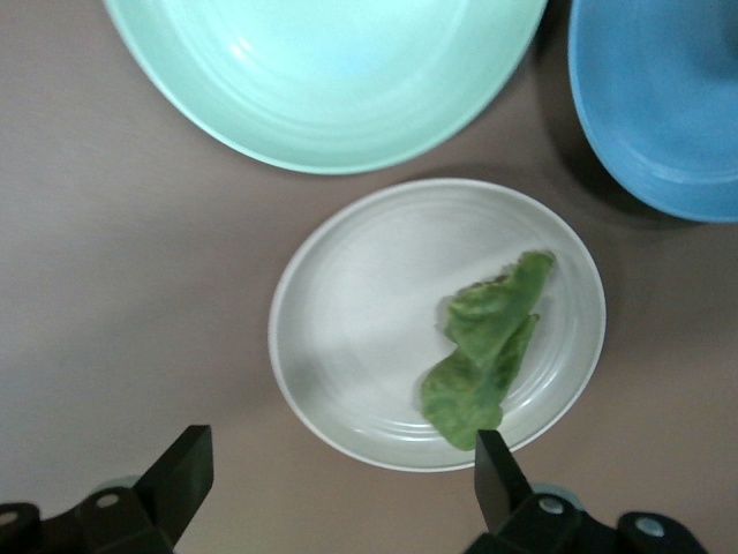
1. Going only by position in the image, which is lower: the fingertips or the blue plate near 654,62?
the fingertips
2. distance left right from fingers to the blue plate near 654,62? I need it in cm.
15.6 right
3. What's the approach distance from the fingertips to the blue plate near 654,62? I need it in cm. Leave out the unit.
8.0
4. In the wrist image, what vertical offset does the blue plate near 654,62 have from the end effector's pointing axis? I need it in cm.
16.9 up
